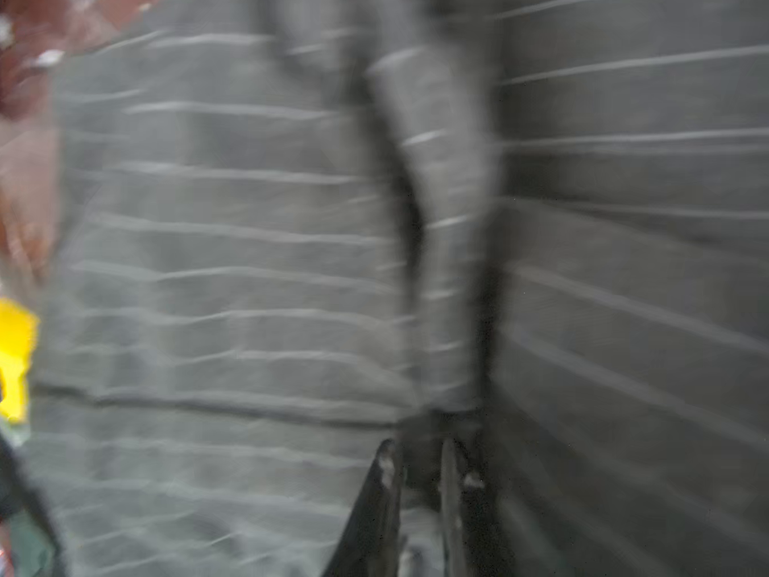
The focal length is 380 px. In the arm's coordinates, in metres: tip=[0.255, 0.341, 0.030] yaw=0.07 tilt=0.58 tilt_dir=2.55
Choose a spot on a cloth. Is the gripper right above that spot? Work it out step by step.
Cloth: at (705, 186)
Going straight down, the gripper lands at: (417, 449)
Offset right in the image: about 0.056 m
Offset up in the image: about 0.062 m
Image right, in the arm's axes = (cos(yaw), sin(yaw)) = (cos(0.07), sin(0.07)) = (0.998, 0.070)
Image up, in the arm's axes = (-sin(yaw), cos(yaw)) = (-0.070, 0.998)
Move = offset right * image right + offset up * image up = 0.056 * (0.998, 0.070) + 0.062 * (-0.070, 0.998) = (0.052, 0.066) m
Goal = tip + move = (0.255, 0.341) + (0.052, 0.066) = (0.307, 0.407) m
Distance to move = sqrt(0.052^2 + 0.066^2) = 0.084 m
Lined up (within 0.02 m)? 0.084 >= 0.02, so no
